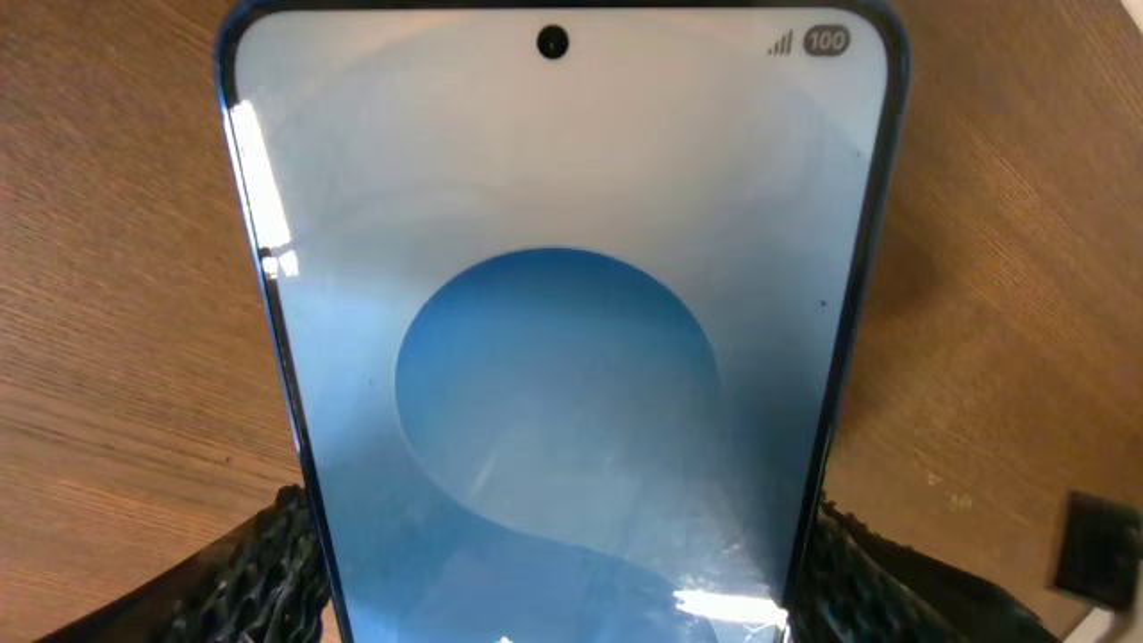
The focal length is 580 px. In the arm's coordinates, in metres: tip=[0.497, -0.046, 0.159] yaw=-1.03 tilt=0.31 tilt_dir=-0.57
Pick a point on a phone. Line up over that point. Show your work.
Phone: at (561, 186)
Going straight down, the gripper lands at: (566, 528)
Offset right in the image ≈ -0.004 m
Offset up in the image ≈ 0.056 m
Image right, in the arm's axes = (cos(yaw), sin(yaw)) = (cos(-1.03), sin(-1.03)) = (0.515, -0.857)
Image up, in the arm's axes = (-sin(yaw), cos(yaw)) = (0.857, 0.515)
Move = offset right × image right + offset up × image up = -0.004 × (0.515, -0.857) + 0.056 × (0.857, 0.515) = (0.046, 0.032) m
Target = tip + move = (0.497, -0.046) + (0.046, 0.032) = (0.543, -0.014) m
Distance to move = √(0.046² + 0.032²) = 0.056 m
Lined up to begin with (within 0.02 m)? 0.056 ≥ 0.02, so no
